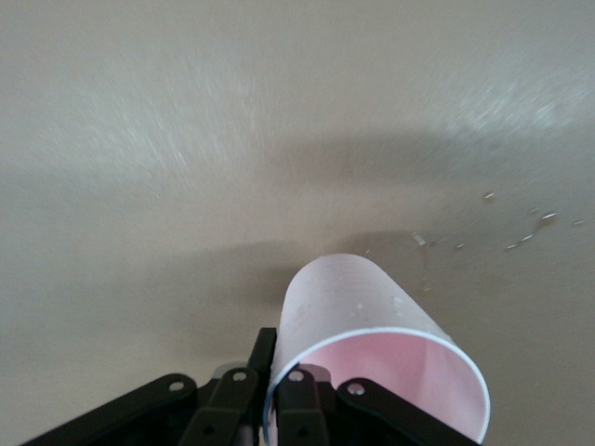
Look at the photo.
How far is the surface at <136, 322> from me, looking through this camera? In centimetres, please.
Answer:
25.3
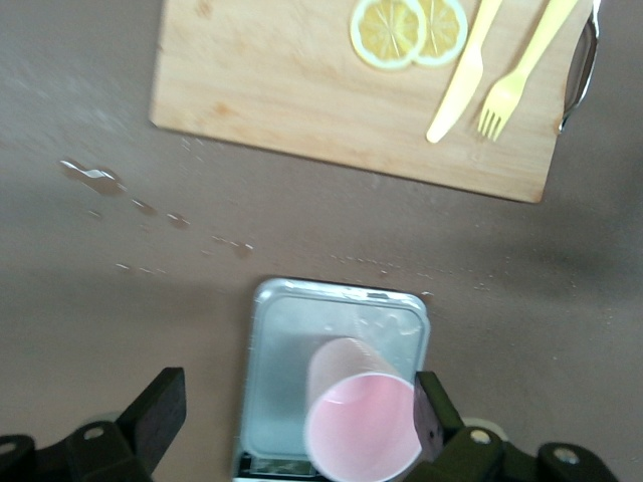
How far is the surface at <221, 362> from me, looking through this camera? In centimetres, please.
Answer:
34.6
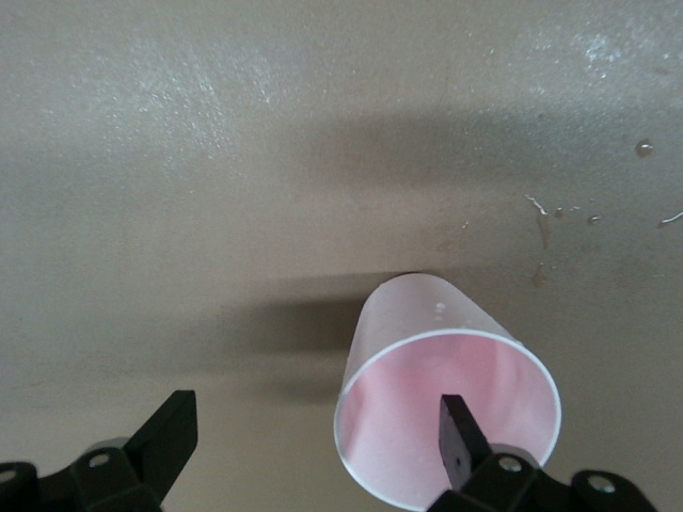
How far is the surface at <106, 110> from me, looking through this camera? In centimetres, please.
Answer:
18.6
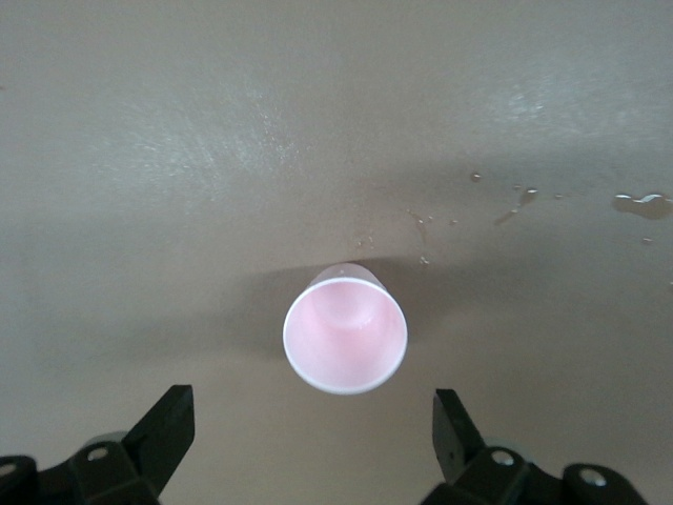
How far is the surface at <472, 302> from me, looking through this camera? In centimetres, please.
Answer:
33.7
